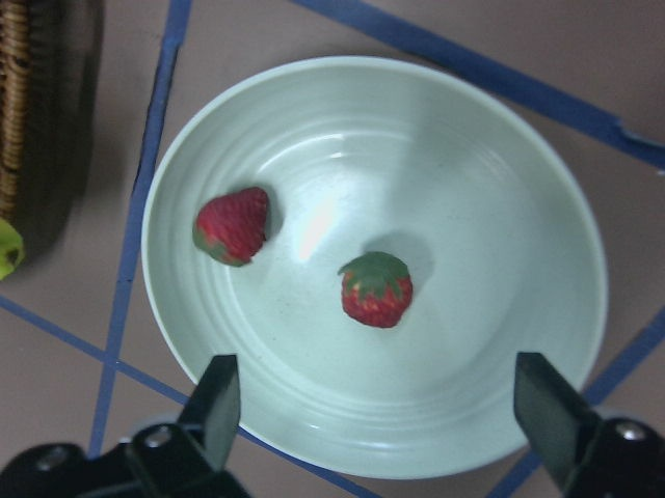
Question: How far forward of the tool tip is the plate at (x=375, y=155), along the tool axis (meters)? No need to be exact. Leave out the unit.
Answer: 0.05

Question: hand lined up w/ the plate to within 0.036 m?
Answer: nope

